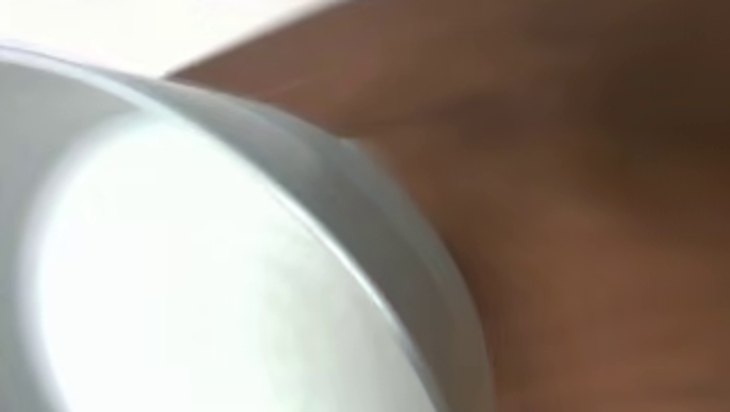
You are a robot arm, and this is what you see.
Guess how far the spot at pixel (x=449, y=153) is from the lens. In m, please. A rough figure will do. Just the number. 0.47
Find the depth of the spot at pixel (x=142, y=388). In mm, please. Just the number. 143
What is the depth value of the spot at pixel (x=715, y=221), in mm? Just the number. 370
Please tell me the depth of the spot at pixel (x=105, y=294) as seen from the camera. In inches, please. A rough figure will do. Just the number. 6
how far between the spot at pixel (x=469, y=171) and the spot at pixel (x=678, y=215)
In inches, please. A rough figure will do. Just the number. 5
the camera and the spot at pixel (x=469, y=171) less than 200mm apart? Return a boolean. false
